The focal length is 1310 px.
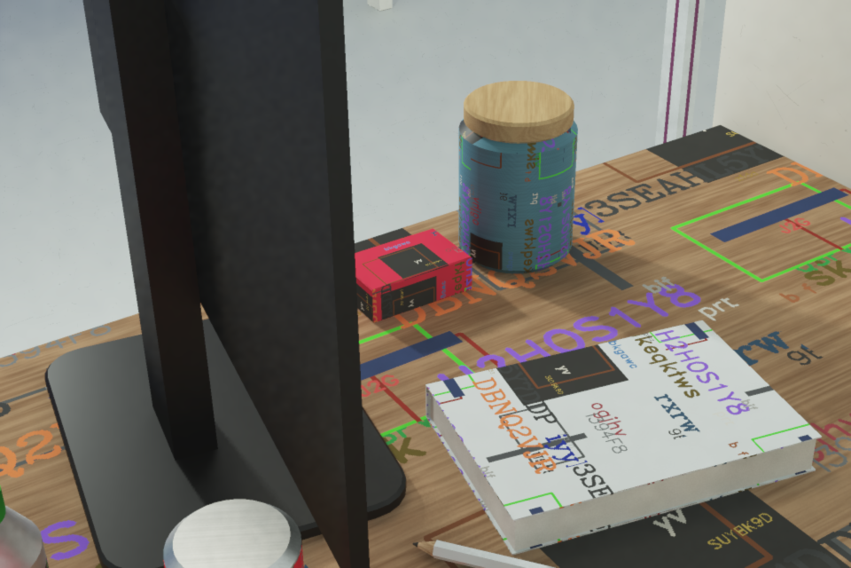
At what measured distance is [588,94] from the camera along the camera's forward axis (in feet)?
10.82

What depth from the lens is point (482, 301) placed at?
89.9 centimetres

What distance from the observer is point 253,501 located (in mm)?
523

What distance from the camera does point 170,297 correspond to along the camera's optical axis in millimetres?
689

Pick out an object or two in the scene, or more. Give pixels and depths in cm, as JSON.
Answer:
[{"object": "jar", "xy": [517, 176], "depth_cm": 88.2}, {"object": "book", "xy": [615, 434], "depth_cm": 73.3}]

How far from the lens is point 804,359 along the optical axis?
83.5cm

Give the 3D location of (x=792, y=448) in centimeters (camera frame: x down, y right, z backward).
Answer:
(9.1, 20.3, -72.7)

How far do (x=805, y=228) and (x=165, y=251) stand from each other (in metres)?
0.52

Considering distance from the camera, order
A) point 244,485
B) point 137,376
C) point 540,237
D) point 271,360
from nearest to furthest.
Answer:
point 271,360 → point 244,485 → point 137,376 → point 540,237

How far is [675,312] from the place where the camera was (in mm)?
883

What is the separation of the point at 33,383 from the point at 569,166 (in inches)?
14.96

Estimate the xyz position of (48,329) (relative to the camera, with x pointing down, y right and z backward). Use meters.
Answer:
(0.084, -0.693, -2.414)

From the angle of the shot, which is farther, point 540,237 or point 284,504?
point 540,237

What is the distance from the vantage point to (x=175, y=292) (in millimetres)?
689

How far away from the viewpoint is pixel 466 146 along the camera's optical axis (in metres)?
0.90

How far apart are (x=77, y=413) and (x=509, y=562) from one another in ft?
0.92

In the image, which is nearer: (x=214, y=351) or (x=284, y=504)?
(x=284, y=504)

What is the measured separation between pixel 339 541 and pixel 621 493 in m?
0.22
